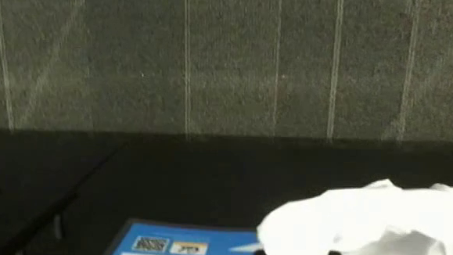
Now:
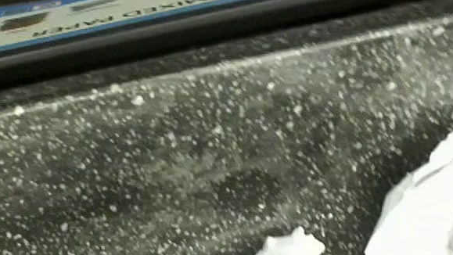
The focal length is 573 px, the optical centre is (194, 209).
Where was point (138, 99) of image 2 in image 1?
out of view
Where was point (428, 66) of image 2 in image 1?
out of view
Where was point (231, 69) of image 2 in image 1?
out of view
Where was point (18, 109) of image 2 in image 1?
out of view
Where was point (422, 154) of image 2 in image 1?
out of view
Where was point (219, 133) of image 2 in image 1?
out of view
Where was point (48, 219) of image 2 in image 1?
out of view
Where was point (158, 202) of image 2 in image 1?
out of view
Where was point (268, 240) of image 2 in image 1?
out of view
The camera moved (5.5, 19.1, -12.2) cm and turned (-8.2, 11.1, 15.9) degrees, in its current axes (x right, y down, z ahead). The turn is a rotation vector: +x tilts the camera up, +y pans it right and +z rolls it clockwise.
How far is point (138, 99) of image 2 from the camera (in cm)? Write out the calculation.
Match in image 1: out of view, so can't triangulate
Depth by eye ≈ 26.8 cm
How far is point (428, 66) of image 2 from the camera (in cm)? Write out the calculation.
Match in image 1: out of view, so can't triangulate
Depth by eye ≈ 28.0 cm
